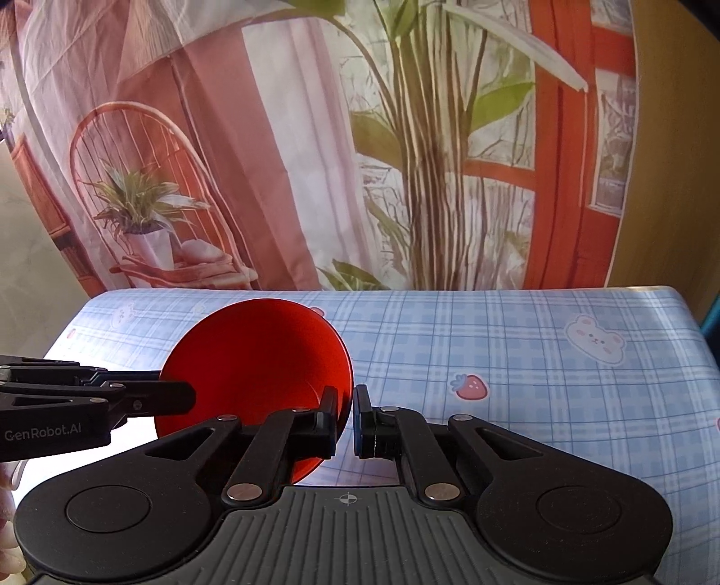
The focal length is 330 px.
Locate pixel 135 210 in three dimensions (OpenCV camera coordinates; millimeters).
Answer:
(-379, -190, 509)

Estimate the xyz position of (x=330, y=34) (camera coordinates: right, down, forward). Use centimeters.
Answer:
(-1.3, -27.7, 24.8)

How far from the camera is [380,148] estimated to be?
33.2 cm

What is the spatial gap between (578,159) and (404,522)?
35.4 centimetres

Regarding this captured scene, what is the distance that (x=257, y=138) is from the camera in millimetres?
363

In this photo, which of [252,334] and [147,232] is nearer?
[252,334]

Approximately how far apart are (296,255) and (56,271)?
986 mm

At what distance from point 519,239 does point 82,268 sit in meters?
1.040

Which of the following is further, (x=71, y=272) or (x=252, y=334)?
(x=71, y=272)

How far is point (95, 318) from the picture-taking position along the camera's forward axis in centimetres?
48.1

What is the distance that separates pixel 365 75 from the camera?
0.901 feet

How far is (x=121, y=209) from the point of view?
518 millimetres

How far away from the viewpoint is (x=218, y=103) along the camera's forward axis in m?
0.332

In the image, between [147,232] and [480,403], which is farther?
[147,232]

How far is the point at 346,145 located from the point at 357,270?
0.594ft

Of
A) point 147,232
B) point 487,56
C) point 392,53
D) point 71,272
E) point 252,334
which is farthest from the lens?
point 71,272

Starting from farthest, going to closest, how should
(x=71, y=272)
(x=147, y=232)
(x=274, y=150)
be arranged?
(x=71, y=272)
(x=147, y=232)
(x=274, y=150)

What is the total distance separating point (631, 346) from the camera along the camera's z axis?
0.237m

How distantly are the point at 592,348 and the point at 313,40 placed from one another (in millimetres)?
404

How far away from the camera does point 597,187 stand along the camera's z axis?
256mm

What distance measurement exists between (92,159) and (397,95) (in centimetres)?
55.2

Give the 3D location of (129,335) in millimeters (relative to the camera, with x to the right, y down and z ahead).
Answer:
(-309, 31, 416)

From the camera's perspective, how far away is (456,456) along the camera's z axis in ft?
0.265
